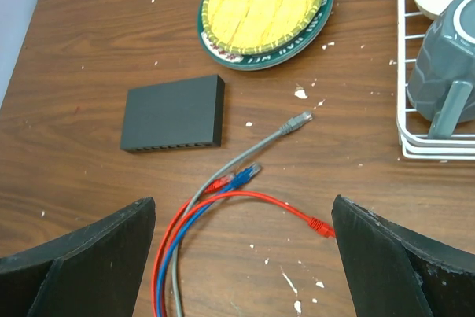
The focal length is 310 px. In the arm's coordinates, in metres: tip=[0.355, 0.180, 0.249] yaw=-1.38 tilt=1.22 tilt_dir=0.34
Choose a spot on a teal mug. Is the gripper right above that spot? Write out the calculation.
Teal mug: at (449, 81)
Going straight down, the gripper lands at: (319, 237)
Offset right in the image ≈ 0.129 m
Offset up in the image ≈ 0.111 m
Image right, in the arm's axes = (cos(yaw), sin(yaw)) = (cos(-1.38), sin(-1.38)) = (0.190, -0.982)
Image up, in the arm's axes = (-sin(yaw), cos(yaw)) = (0.982, 0.190)
Move = offset right × image right + offset up × image up = 0.129 × (0.190, -0.982) + 0.111 × (0.982, 0.190) = (0.134, -0.106) m
Goal = tip + move = (0.355, 0.180) + (0.134, -0.106) = (0.489, 0.074) m
Distance to move = √(0.134² + (-0.106)²) = 0.171 m
Lined up (within 0.02 m)? 0.171 ≥ 0.02, so no
